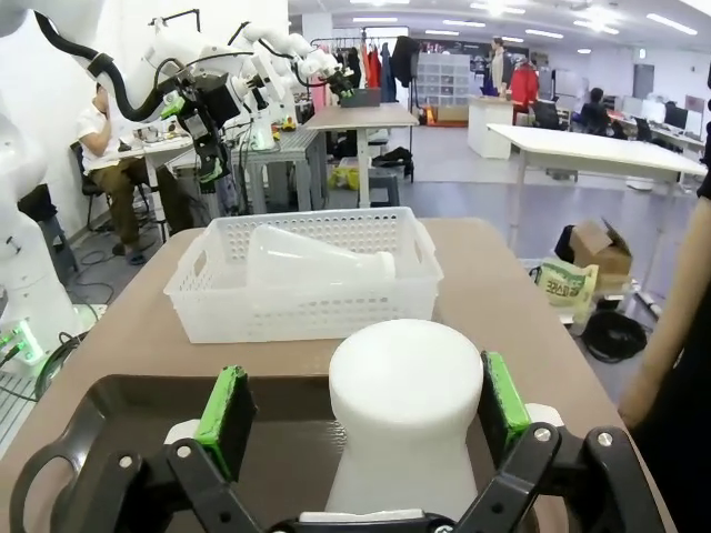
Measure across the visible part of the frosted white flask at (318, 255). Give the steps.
Real size ≈ 16.4 cm
Opposite edges: (248, 255), (391, 255)
Size in pixels = 391 − 248 = 143 px
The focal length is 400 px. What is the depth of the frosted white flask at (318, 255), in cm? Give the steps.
Depth = focal length × real size / size in pixels = 400 × 16.4 / 143 = 45.9 cm
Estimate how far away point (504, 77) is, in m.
5.089
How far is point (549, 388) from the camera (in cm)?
33.8
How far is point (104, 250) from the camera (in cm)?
269.4
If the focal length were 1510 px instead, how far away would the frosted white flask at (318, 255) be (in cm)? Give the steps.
Depth = focal length × real size / size in pixels = 1510 × 16.4 / 143 = 173.2 cm
